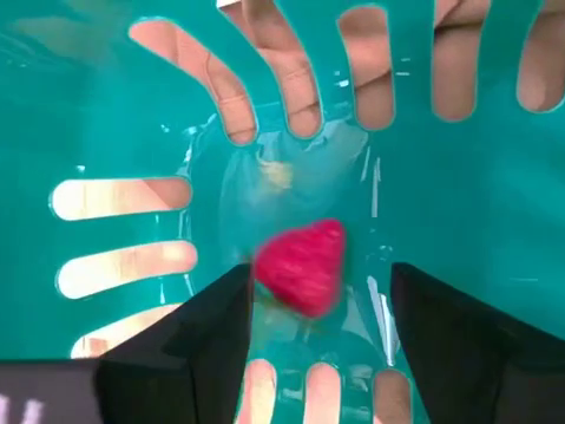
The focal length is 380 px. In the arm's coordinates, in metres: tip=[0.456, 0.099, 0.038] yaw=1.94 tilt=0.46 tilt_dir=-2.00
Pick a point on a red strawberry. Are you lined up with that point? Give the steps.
Red strawberry: at (297, 267)
Going straight down, the gripper lands at: (346, 263)
Gap right in the picture ≈ -0.015 m
Gap up in the picture ≈ -0.001 m
Picture right, in the arm's axes = (cos(yaw), sin(yaw)) = (cos(1.94), sin(1.94)) = (-0.361, 0.933)
Picture up, in the arm's axes = (-sin(yaw), cos(yaw)) = (-0.933, -0.361)
Move = gap right × picture right + gap up × picture up = -0.015 × (-0.361, 0.933) + (-0.001) × (-0.933, -0.361) = (0.006, -0.014) m
New position = tip + move = (0.456, 0.099) + (0.006, -0.014) = (0.462, 0.085) m
Length of the move = √(0.006² + (-0.014)²) = 0.015 m
Lined up (within 0.02 m)? 0.015 < 0.02, so yes
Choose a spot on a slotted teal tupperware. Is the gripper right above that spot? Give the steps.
Slotted teal tupperware: at (504, 199)
Going straight down, the gripper lands at: (346, 263)
Gap right in the picture ≈ 0.052 m
Gap up in the picture ≈ 0.023 m
Picture right, in the arm's axes = (cos(yaw), sin(yaw)) = (cos(1.94), sin(1.94)) = (-0.361, 0.933)
Picture up, in the arm's axes = (-sin(yaw), cos(yaw)) = (-0.933, -0.361)
Move = gap right × picture right + gap up × picture up = 0.052 × (-0.361, 0.933) + 0.023 × (-0.933, -0.361) = (-0.040, 0.040) m
New position = tip + move = (0.456, 0.099) + (-0.040, 0.040) = (0.416, 0.139) m
Length of the move = √((-0.040)² + 0.040²) = 0.057 m
Lined up (within 0.02 m)? 0.057 ≥ 0.02, so no
